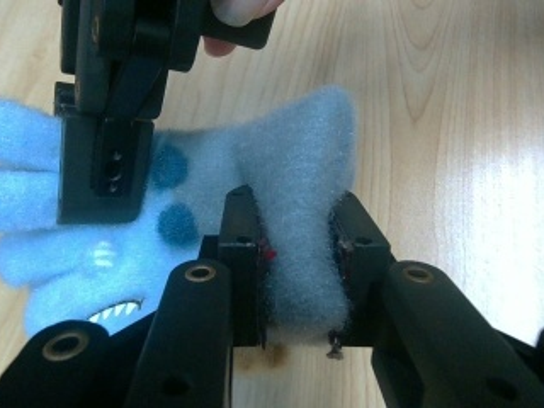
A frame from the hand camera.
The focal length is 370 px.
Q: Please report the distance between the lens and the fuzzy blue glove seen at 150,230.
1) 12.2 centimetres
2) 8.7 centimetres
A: 1) 12.2 centimetres
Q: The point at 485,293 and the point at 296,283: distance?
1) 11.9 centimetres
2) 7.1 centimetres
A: 1) 11.9 centimetres
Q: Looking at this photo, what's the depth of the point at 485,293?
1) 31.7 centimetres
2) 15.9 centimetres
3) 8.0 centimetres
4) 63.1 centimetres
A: 2) 15.9 centimetres
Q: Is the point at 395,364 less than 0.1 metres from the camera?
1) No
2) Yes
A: 2) Yes
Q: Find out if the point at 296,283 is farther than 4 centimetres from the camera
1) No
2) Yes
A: 2) Yes
